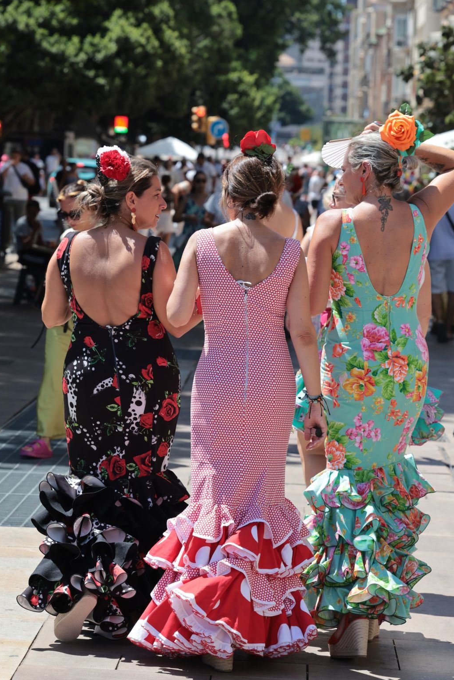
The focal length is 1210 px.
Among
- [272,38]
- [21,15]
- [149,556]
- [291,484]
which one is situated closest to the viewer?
[149,556]

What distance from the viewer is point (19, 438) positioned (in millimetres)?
8106

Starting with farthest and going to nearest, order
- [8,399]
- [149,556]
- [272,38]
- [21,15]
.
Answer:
[272,38] → [21,15] → [8,399] → [149,556]

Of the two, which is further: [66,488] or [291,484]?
[291,484]

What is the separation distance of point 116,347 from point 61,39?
37.3m

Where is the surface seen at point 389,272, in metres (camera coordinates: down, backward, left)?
(-0.25, -4.52, -0.61)

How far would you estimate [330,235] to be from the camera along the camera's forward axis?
14.7ft

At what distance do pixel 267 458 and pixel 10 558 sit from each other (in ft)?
5.57

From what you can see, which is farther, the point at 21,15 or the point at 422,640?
the point at 21,15

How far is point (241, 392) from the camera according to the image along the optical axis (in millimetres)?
4244

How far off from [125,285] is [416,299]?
112 cm

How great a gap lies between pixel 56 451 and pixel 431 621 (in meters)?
3.45

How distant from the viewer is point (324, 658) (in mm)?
4425

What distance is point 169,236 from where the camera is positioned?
634 inches

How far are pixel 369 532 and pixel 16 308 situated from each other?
11136 millimetres

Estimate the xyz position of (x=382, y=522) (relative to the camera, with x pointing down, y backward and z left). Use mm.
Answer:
(669, -4433, -572)

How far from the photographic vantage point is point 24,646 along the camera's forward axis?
4371 mm

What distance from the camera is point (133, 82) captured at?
1620 inches

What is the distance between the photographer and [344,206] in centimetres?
519

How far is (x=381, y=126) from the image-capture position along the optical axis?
4721mm

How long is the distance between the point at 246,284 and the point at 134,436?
32.4 inches

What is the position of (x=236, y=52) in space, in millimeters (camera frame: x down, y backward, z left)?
(-12185, -51433, -413)

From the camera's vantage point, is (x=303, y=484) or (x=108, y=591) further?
(x=303, y=484)
